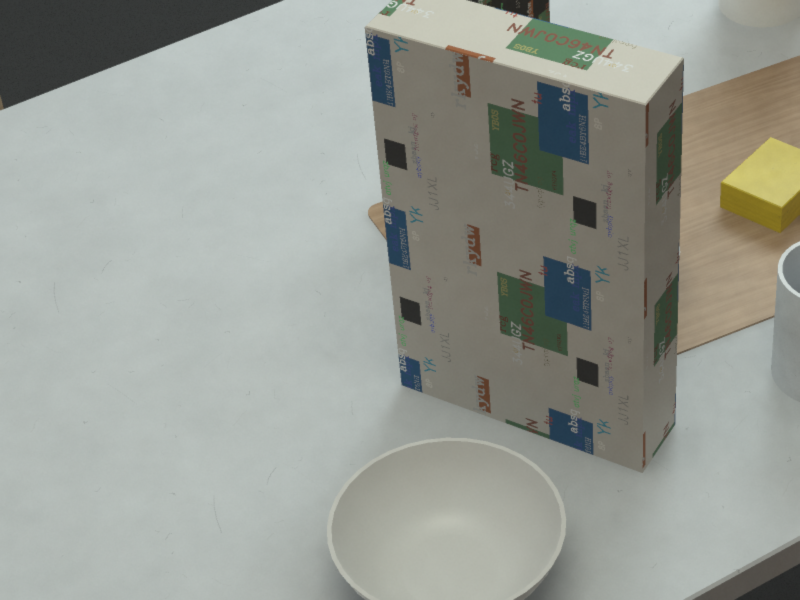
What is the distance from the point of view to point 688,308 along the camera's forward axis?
148.2 cm

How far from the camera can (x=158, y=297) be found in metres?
1.540

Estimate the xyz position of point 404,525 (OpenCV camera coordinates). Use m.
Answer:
(0.003, 0.150, 1.333)

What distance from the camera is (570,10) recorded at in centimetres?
179.0

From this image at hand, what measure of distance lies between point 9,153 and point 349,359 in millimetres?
403

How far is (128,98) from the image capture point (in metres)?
1.740

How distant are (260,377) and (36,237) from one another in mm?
259

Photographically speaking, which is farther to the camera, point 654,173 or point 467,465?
point 467,465

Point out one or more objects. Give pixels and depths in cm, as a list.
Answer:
- bowl (447,523): 133.7 cm

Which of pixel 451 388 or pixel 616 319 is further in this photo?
pixel 451 388

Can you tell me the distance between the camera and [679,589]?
1287 mm

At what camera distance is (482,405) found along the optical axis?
55.55 inches

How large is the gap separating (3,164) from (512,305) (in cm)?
55.2

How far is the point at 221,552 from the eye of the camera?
4.397ft

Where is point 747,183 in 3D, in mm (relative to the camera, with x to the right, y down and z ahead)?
(268, -90, 1545)

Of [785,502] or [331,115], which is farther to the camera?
[331,115]

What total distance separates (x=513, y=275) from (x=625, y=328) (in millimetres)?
82

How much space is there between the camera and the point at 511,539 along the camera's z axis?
1.318 metres
